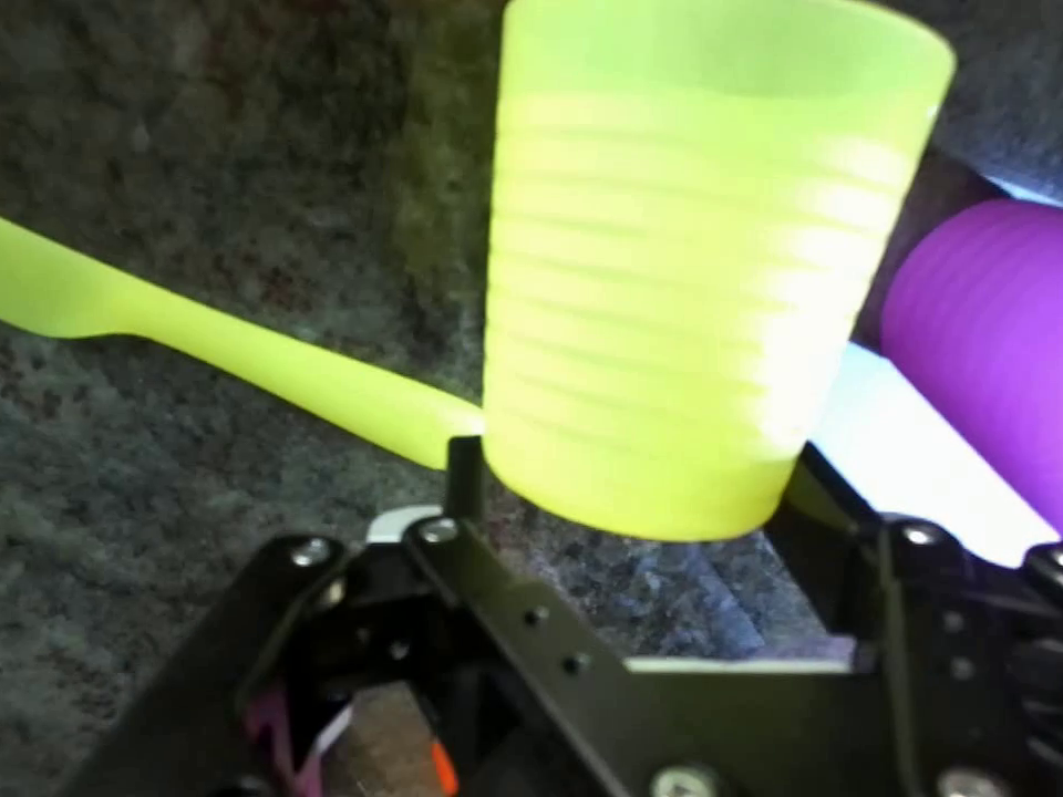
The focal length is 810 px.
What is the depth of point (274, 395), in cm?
20.1
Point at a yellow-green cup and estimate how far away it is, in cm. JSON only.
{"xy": [715, 123], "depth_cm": 11.1}
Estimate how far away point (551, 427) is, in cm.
13.8
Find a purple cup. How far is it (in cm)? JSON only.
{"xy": [1030, 333], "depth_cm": 18.0}
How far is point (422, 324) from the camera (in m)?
0.201
